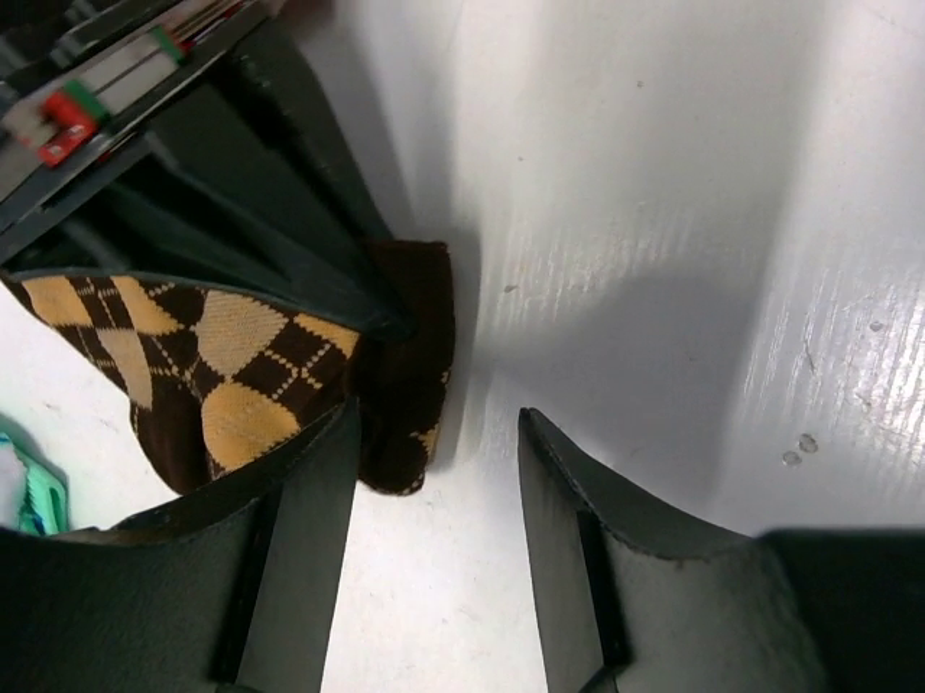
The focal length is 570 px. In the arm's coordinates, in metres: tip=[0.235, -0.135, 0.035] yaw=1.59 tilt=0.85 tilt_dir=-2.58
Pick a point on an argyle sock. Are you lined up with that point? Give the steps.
Argyle sock: at (217, 361)
Where the gripper would land if lowered vertically: (494, 392)
Offset right in the picture ≈ -0.100 m
Offset up in the picture ≈ 0.003 m
Picture right, in the arm's axes = (cos(yaw), sin(yaw)) = (cos(1.59), sin(1.59)) = (-0.019, 1.000)
Picture up, in the arm's axes = (-sin(yaw), cos(yaw)) = (-1.000, -0.019)
Move = offset right * picture right + offset up * picture up = -0.100 * (-0.019, 1.000) + 0.003 * (-1.000, -0.019) = (-0.001, -0.100) m
Target = tip + move = (0.235, -0.135) + (-0.001, -0.100) = (0.234, -0.235) m
Length of the move = sqrt((-0.001)^2 + (-0.100)^2) = 0.100 m
Lined up (within 0.02 m)? 0.100 >= 0.02, so no
